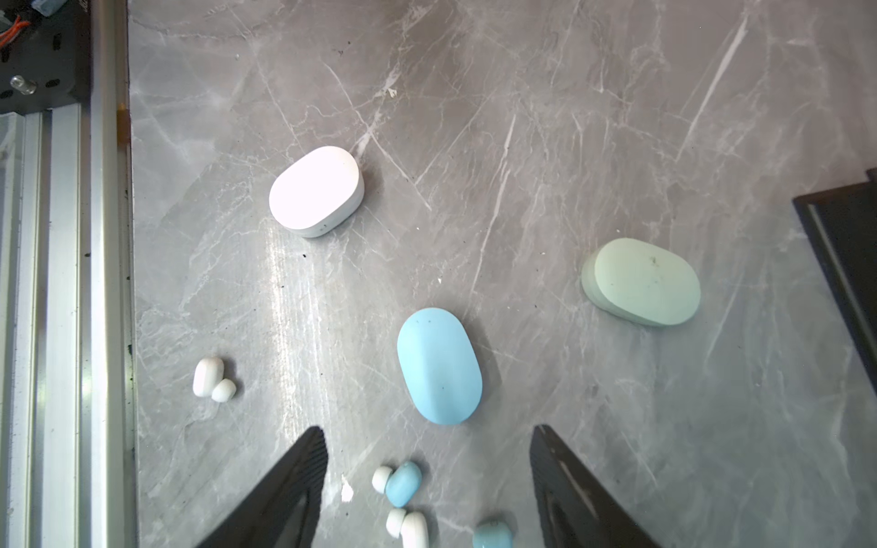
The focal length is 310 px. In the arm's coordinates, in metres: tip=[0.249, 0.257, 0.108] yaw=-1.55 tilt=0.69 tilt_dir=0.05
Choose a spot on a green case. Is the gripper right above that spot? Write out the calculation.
Green case: pixel (643, 281)
Going straight down, the gripper lands at: (427, 397)
Gap right in the picture: about 0.120 m
Gap up in the picture: about 0.058 m
Picture right, in the arm's axes = (cos(yaw), sin(yaw)) = (cos(-1.55), sin(-1.55)) = (0.021, -1.000)
Picture up, in the arm's axes = (-sin(yaw), cos(yaw)) = (1.000, 0.021)
Move = gap right * picture right + gap up * picture up = 0.120 * (0.021, -1.000) + 0.058 * (1.000, 0.021) = (0.061, -0.119) m
Target = tip + move = (0.249, 0.257) + (0.061, -0.119) = (0.310, 0.138) m
Distance to move = sqrt(0.061^2 + (-0.119)^2) = 0.134 m
Lined up (within 0.02 m)? 0.134 >= 0.02, so no
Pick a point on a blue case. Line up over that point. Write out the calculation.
Blue case: pixel (439, 372)
Going straight down, the gripper lands at: (427, 397)
Gap right in the picture: about 0.005 m
Gap up in the picture: about 0.012 m
Picture right, in the arm's axes = (cos(yaw), sin(yaw)) = (cos(-1.55), sin(-1.55)) = (0.021, -1.000)
Picture up, in the arm's axes = (-sin(yaw), cos(yaw)) = (1.000, 0.021)
Move = gap right * picture right + gap up * picture up = 0.005 * (0.021, -1.000) + 0.012 * (1.000, 0.021) = (0.012, -0.005) m
Target = tip + move = (0.249, 0.257) + (0.012, -0.005) = (0.261, 0.252) m
Distance to move = sqrt(0.012^2 + (-0.005)^2) = 0.013 m
Lined up to begin with (within 0.02 m)? 0.013 < 0.02, so yes
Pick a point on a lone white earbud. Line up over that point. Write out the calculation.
Lone white earbud: pixel (207, 377)
Going straight down, the gripper lands at: (427, 397)
Gap right in the picture: about -0.129 m
Gap up in the picture: about 0.009 m
Picture right, in the arm's axes = (cos(yaw), sin(yaw)) = (cos(-1.55), sin(-1.55)) = (0.021, -1.000)
Picture up, in the arm's axes = (-sin(yaw), cos(yaw)) = (1.000, 0.021)
Move = gap right * picture right + gap up * picture up = -0.129 * (0.021, -1.000) + 0.009 * (1.000, 0.021) = (0.006, 0.129) m
Target = tip + move = (0.249, 0.257) + (0.006, 0.129) = (0.255, 0.386) m
Distance to move = sqrt(0.006^2 + 0.129^2) = 0.129 m
Lined up to begin with (within 0.02 m)? 0.129 >= 0.02, so no
